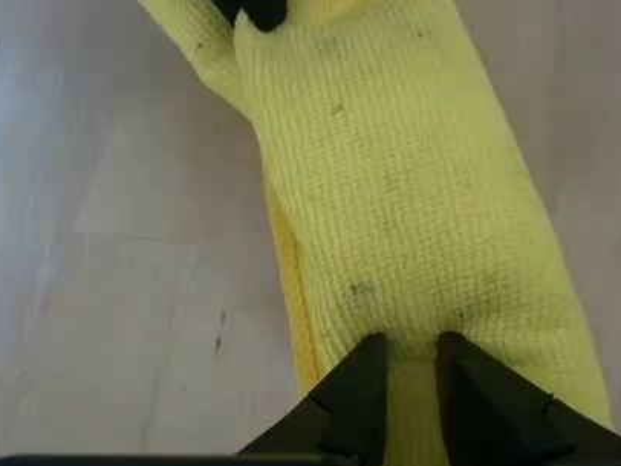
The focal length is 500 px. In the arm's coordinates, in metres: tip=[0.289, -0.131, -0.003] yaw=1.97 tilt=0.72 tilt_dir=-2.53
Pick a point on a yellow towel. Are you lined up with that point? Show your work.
Yellow towel: pixel (416, 246)
Where the gripper would land if it went straight down: (407, 365)
Offset right in the picture ≈ 0.004 m
Offset up in the picture ≈ 0.021 m
Picture right, in the arm's axes = (cos(yaw), sin(yaw)) = (cos(1.97), sin(1.97)) = (-0.389, 0.921)
Picture up, in the arm's axes = (-sin(yaw), cos(yaw)) = (-0.921, -0.389)
Move = offset right × picture right + offset up × picture up = 0.004 × (-0.389, 0.921) + 0.021 × (-0.921, -0.389) = (-0.021, -0.004) m
Target = tip + move = (0.289, -0.131) + (-0.021, -0.004) = (0.268, -0.135) m
Distance to move = √((-0.021)² + (-0.004)²) = 0.021 m
Lined up (within 0.02 m)? 0.021 ≥ 0.02, so no
